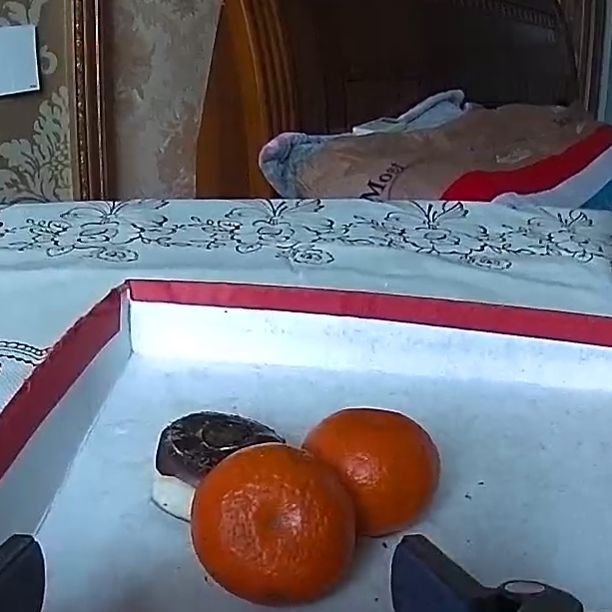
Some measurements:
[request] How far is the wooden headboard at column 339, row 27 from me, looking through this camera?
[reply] 1.252 m
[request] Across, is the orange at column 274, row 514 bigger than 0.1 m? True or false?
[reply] false
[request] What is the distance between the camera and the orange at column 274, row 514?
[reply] 0.187 m
